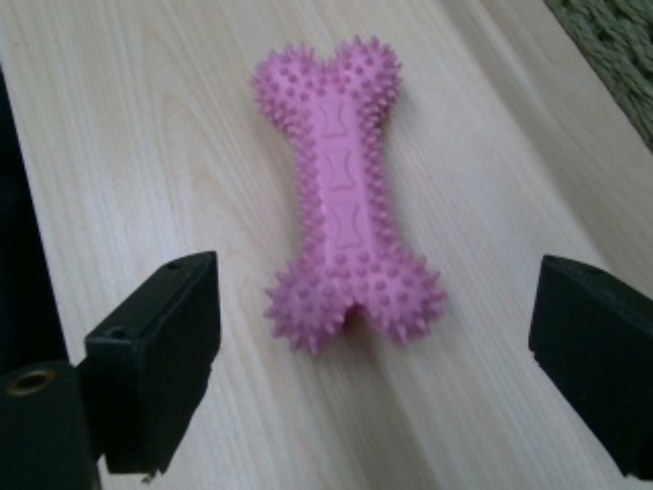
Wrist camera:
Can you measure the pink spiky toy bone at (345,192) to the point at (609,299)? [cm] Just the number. 9.1
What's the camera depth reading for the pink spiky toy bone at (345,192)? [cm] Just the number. 15.1
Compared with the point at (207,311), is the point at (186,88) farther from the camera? Yes
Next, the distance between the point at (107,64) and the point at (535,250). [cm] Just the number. 20.6
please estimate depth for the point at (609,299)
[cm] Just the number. 7.6
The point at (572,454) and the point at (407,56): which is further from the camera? point at (407,56)
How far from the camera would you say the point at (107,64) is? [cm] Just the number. 20.8
